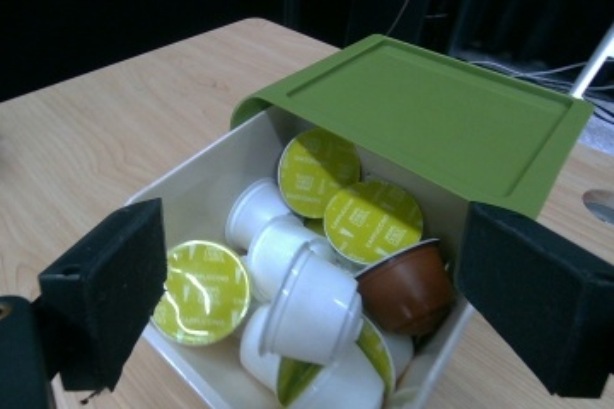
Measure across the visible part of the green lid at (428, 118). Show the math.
Real size: about 14.1 cm
Edges: (289, 75), (564, 160)
Apparent size = sqrt((564 - 289)^2 + (160 - 75)^2) = 288 px
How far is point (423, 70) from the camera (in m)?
0.233
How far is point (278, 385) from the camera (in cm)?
17.5
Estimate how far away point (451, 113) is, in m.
0.196
